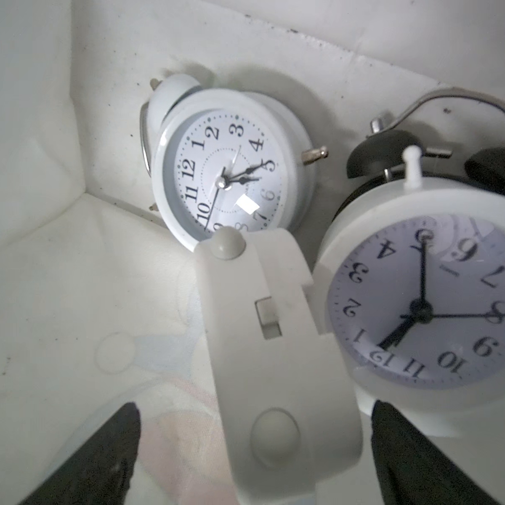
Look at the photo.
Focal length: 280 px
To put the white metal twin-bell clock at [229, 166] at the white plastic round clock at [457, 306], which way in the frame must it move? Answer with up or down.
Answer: down
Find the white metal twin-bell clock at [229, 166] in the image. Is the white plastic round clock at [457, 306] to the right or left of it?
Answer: right
